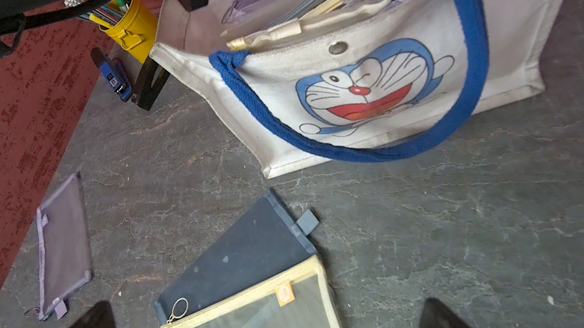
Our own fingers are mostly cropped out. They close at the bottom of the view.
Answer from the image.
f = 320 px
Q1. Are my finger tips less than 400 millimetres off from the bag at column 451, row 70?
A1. Yes.

